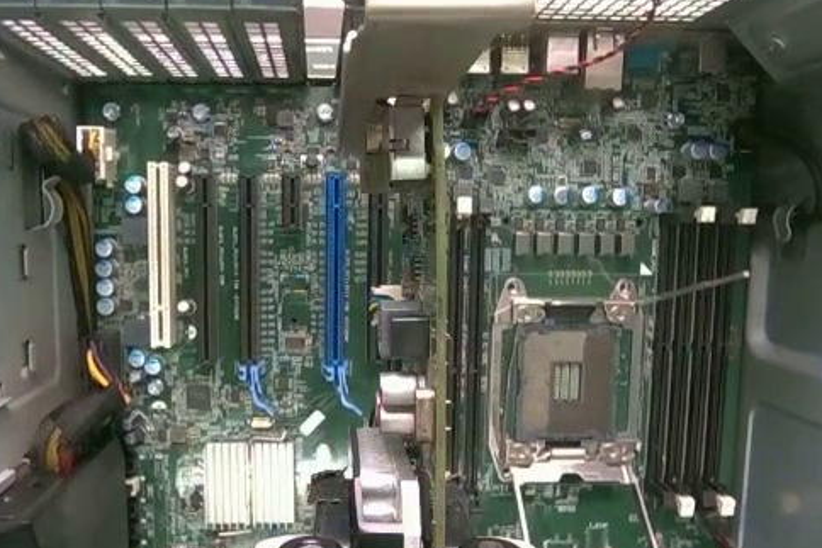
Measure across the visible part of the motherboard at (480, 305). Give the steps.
True size: about 31.9 cm
Opposite edges: (97, 292), (741, 315)
Size in the image = sqrt((741 - 97)^2 + (315 - 292)^2) = 644 px
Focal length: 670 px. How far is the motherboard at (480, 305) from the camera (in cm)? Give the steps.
Depth = focal length * true size / size in the image = 670 * 31.9 / 644 = 33.2 cm
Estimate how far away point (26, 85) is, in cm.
26.2
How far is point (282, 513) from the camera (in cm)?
33.0
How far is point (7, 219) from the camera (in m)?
0.25
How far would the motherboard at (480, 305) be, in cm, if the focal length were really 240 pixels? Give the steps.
Depth = focal length * true size / size in the image = 240 * 31.9 / 644 = 11.9 cm
